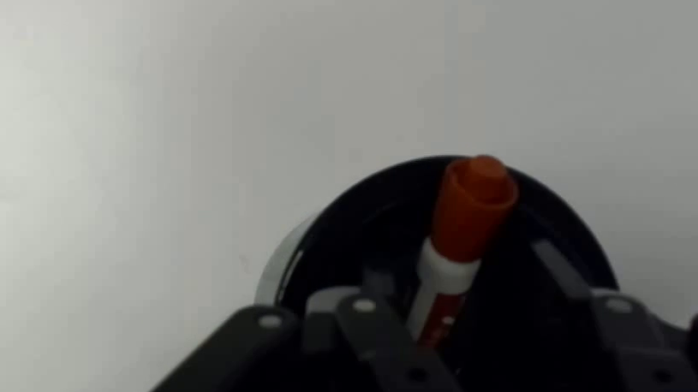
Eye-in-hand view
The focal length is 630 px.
What's nearer the camera in this picture, point x=615, y=158 or point x=15, y=201?
Point x=15, y=201 is in front.

From the camera, how far is point x=379, y=101?
0.264 metres.

How far is point x=591, y=141 from me, looking through this camera?
I'd say 0.288 metres.

Checking: how far is point x=235, y=272 from my camera right now?
Somewhere near 0.244 metres.

Based on this photo, what's the distance between point x=15, y=201 and point x=186, y=144?
roughly 0.064 metres

